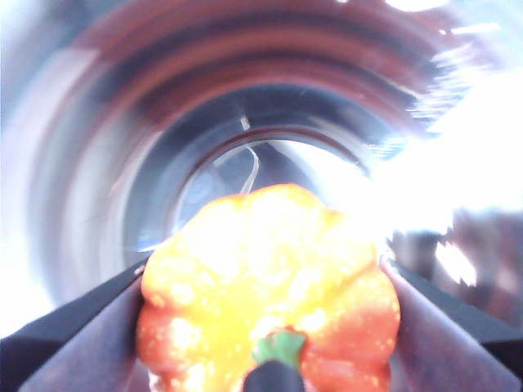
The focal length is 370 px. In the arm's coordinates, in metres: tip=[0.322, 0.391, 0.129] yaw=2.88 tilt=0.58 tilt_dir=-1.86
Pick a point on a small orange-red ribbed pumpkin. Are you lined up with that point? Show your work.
Small orange-red ribbed pumpkin: at (270, 293)
Going straight down, the gripper lands at: (267, 266)
Gap right in the image ≈ -0.001 m
Gap up in the image ≈ -0.008 m
Image right, in the arm's axes = (cos(yaw), sin(yaw)) = (cos(2.88), sin(2.88)) = (-0.966, 0.259)
Image up, in the arm's axes = (-sin(yaw), cos(yaw)) = (-0.259, -0.966)
Move = gap right · image right + gap up · image up = -0.001 · (-0.966, 0.259) + (-0.008) · (-0.259, -0.966) = (0.003, 0.007) m
Target = tip + move = (0.322, 0.391) + (0.003, 0.007) = (0.325, 0.398) m
Length of the move = √(0.003² + 0.007²) = 0.008 m
Lined up (within 0.02 m)? 0.008 < 0.02, so yes
